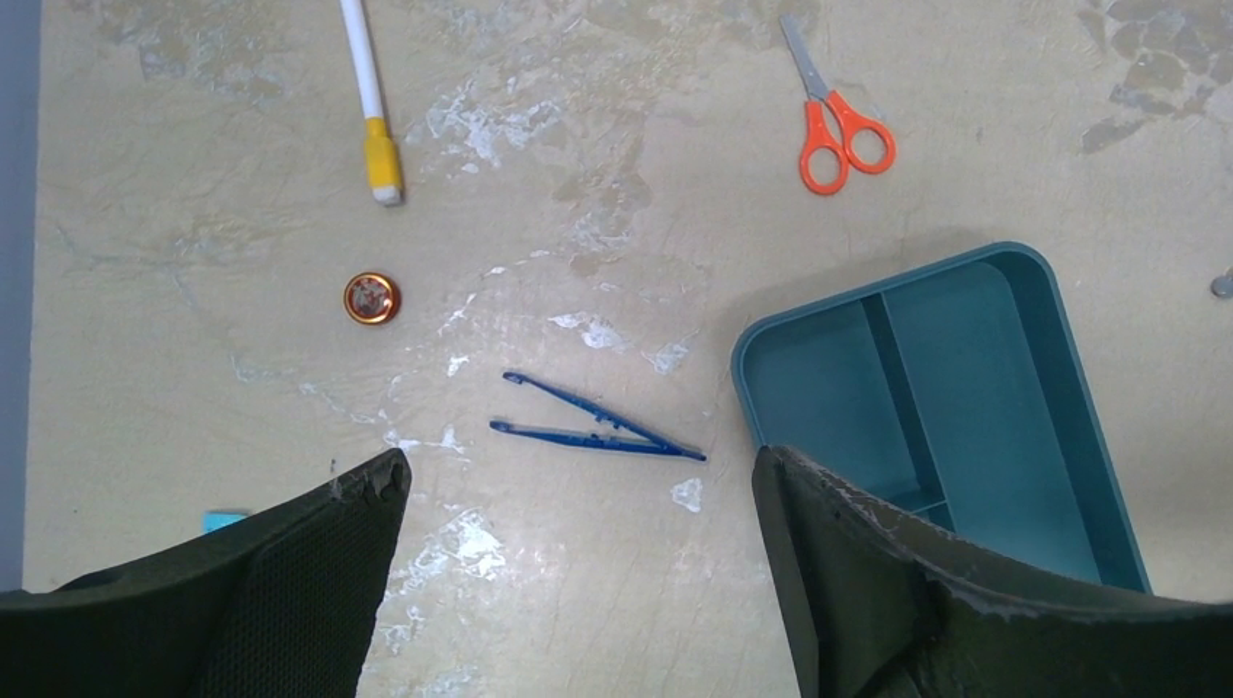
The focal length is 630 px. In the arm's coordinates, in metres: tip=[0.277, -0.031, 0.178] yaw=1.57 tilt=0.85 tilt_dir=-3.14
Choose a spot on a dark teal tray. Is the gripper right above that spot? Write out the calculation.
Dark teal tray: pixel (913, 377)
Where the gripper would land: (609, 413)
Offset right in the image ≈ 0.152 m
Offset up in the image ≈ 0.019 m
Image right, in the arm's axes = (cos(yaw), sin(yaw)) = (cos(1.57), sin(1.57)) = (0.001, 1.000)
Image up, in the arm's axes = (-sin(yaw), cos(yaw)) = (-1.000, 0.001)
Move = offset right × image right + offset up × image up = 0.152 × (0.001, 1.000) + 0.019 × (-1.000, 0.001) = (-0.019, 0.152) m
New position = tip + move = (0.277, -0.031) + (-0.019, 0.152) = (0.258, 0.121) m
Length of the move = √((-0.019)² + 0.152²) = 0.153 m
Lined up (within 0.02 m)? 0.153 ≥ 0.02, so no
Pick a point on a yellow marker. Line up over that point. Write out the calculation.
Yellow marker: pixel (378, 146)
Where the gripper would land: (609, 413)
Offset right in the image ≈ -0.112 m
Offset up in the image ≈ 0.128 m
Image right, in the arm's axes = (cos(yaw), sin(yaw)) = (cos(1.57), sin(1.57)) = (0.001, 1.000)
Image up, in the arm's axes = (-sin(yaw), cos(yaw)) = (-1.000, 0.001)
Move = offset right × image right + offset up × image up = -0.112 × (0.001, 1.000) + 0.128 × (-1.000, 0.001) = (-0.128, -0.112) m
New position = tip + move = (0.277, -0.031) + (-0.128, -0.112) = (0.149, -0.143) m
Length of the move = √((-0.128)² + (-0.112)²) = 0.170 m
Lined up before the move (within 0.02 m)? 0.170 ≥ 0.02, so no
